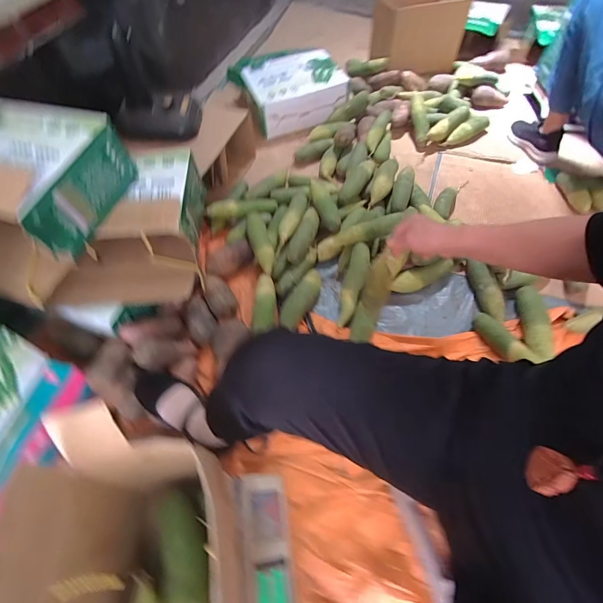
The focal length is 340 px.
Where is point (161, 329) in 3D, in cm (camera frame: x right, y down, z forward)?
(-33.6, 6.7, 81.8)

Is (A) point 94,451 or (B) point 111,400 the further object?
(B) point 111,400

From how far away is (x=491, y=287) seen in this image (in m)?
0.885

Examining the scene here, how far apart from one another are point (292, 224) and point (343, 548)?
0.797 m

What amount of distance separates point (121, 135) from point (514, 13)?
1.934 m

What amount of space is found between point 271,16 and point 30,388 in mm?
2224

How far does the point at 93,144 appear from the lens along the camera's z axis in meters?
0.658

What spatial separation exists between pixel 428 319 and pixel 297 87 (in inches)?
39.16

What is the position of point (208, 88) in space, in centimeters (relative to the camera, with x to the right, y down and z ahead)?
(-39.1, -90.0, 144.2)

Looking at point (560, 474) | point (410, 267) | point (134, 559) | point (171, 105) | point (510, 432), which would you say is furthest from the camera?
point (171, 105)

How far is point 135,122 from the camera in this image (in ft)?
3.426

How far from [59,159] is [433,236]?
2.252 ft

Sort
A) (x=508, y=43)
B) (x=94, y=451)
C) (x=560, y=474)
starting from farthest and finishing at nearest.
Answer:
1. (x=508, y=43)
2. (x=94, y=451)
3. (x=560, y=474)

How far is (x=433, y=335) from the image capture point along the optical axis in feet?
2.837

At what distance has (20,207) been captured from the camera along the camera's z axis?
0.550 metres

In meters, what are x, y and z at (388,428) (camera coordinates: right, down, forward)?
(0.094, 0.139, 0.372)

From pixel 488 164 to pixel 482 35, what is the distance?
0.860 metres

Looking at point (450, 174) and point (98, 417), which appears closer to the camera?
point (98, 417)

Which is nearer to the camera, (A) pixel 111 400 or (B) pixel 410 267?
(A) pixel 111 400

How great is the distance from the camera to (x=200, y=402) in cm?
68.0

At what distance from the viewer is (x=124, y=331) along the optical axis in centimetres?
78.4

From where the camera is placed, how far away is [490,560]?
33.3 cm

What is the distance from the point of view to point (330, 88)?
4.280 feet
